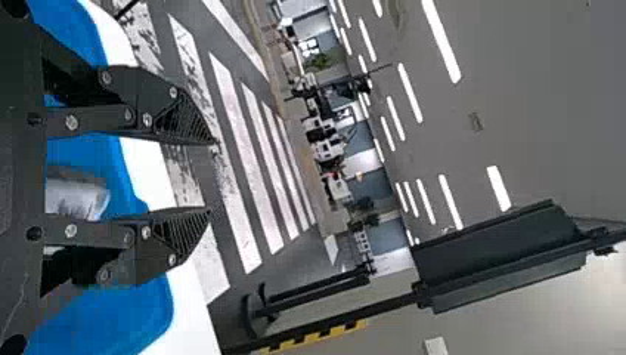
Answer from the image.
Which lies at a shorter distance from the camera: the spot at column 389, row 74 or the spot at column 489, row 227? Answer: The spot at column 489, row 227, it seems.
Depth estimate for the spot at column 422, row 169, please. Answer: Maybe 7.95 m.
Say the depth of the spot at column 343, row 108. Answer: Somewhere near 12.66 m.
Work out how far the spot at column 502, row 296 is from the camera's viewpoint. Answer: 2.05 m from the camera.
